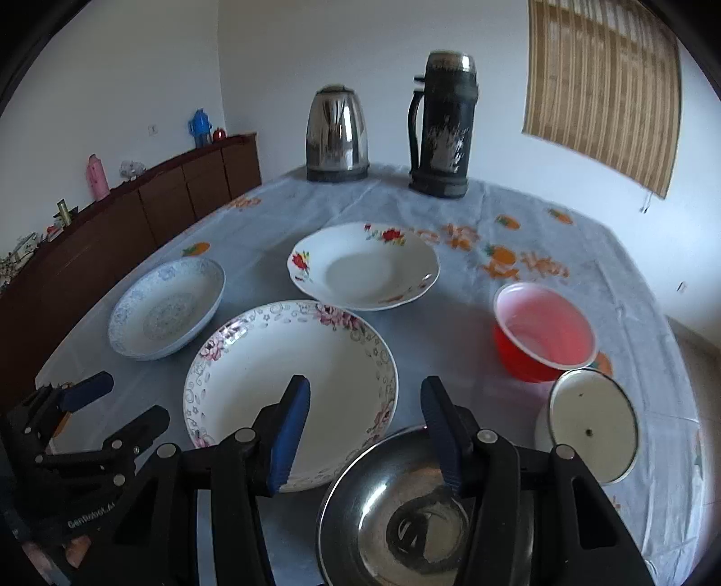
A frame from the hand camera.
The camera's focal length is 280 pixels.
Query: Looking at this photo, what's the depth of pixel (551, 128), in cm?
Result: about 113.1 centimeters
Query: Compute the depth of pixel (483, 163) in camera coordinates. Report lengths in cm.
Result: about 149.1 centimeters
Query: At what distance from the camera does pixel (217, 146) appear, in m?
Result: about 1.739 meters
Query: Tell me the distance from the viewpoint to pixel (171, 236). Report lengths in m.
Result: about 1.665 meters
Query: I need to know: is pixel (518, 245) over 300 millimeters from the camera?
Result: yes
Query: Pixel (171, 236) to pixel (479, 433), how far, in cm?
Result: about 225.0 centimeters
